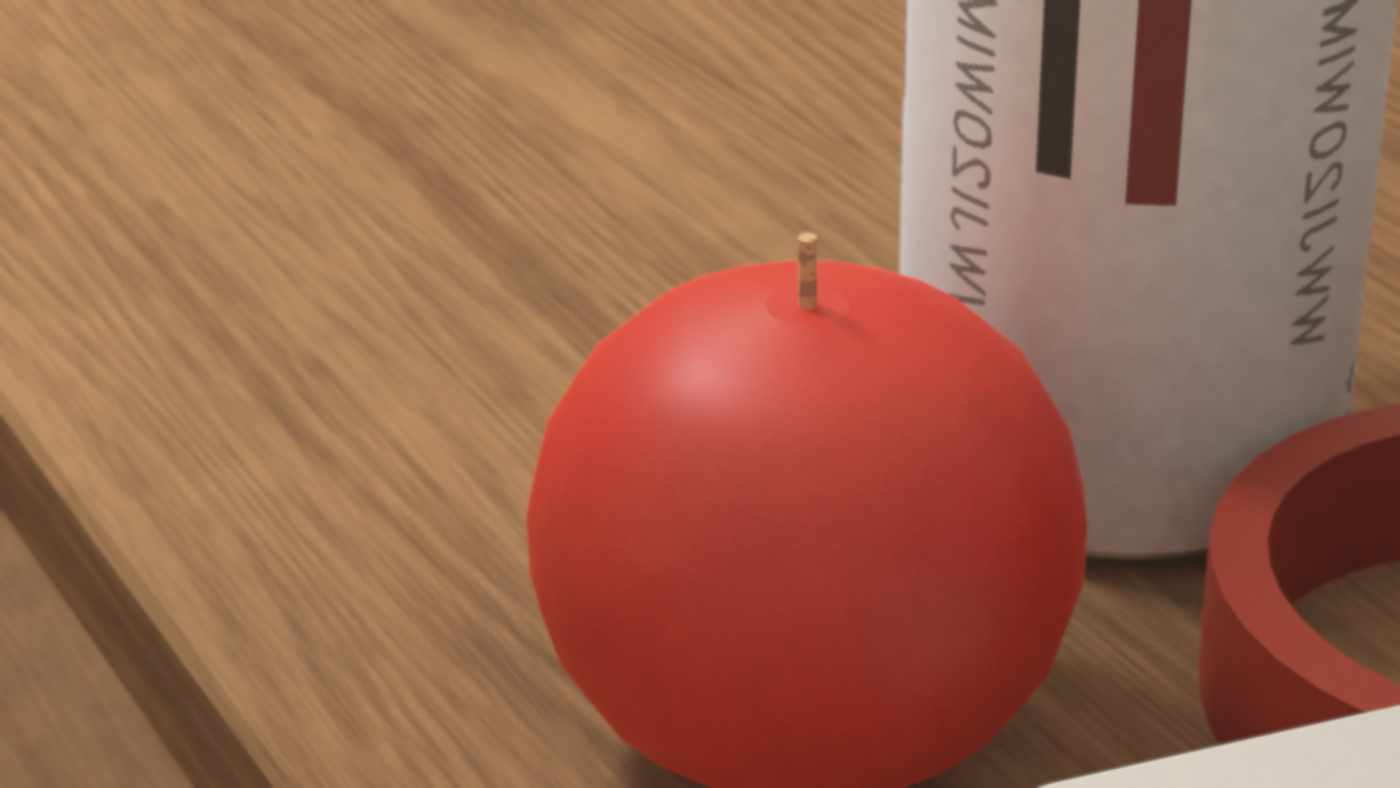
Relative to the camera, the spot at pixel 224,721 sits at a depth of 44.5 centimetres.
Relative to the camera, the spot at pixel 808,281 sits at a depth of 39.7 centimetres.
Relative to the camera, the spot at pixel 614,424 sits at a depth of 39.5 centimetres.
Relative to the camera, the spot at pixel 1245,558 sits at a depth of 43.2 centimetres.
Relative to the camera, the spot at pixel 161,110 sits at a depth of 62.2 centimetres.
